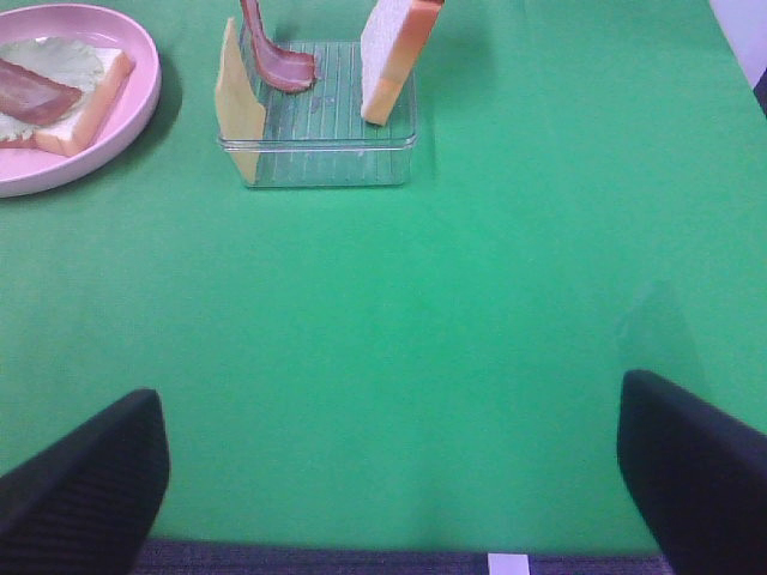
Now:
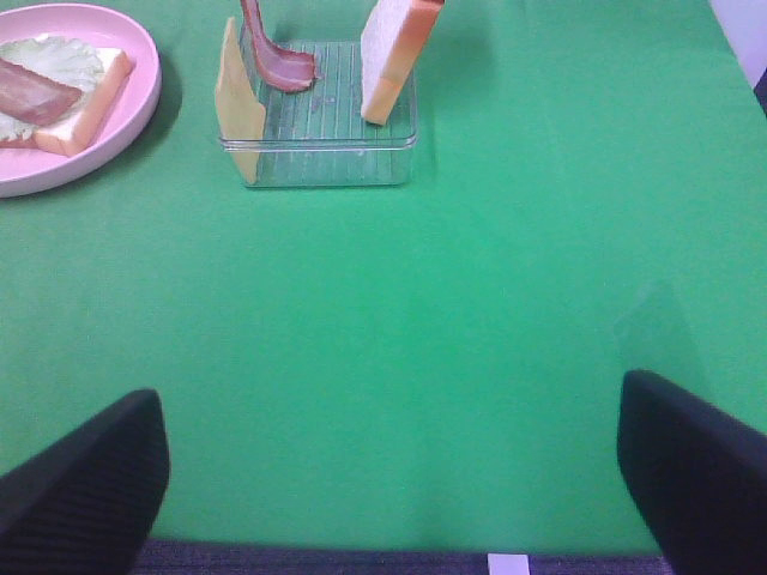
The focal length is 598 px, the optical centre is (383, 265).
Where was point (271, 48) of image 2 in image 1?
[271, 48]
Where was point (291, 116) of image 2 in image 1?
[291, 117]
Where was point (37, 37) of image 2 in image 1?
[38, 38]
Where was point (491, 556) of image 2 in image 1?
[491, 556]
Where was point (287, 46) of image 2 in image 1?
[286, 46]
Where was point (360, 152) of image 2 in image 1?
[359, 152]
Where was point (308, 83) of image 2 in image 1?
[308, 83]
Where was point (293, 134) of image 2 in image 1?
[292, 135]
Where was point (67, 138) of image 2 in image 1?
[67, 138]
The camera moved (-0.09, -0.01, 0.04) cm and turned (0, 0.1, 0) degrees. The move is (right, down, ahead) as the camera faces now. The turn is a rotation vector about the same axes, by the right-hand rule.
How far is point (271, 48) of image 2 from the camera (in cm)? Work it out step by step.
Match in image 1: (271, 48)
Lens distortion: small
Corrected for the turn = (271, 48) rotated by (0, -0.1, 0) degrees = (270, 48)
Shift in x = 270 − 271 = -1 px, too small to triangulate
Estimated depth ≈ 49.9 cm
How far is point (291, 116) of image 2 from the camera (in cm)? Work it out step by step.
Match in image 1: (291, 117)
Lens distortion: small
Corrected for the turn = (291, 117) rotated by (0, -0.1, 0) degrees = (290, 117)
Shift in x = 290 − 291 = -1 px, too small to triangulate
Estimated depth ≈ 47.8 cm
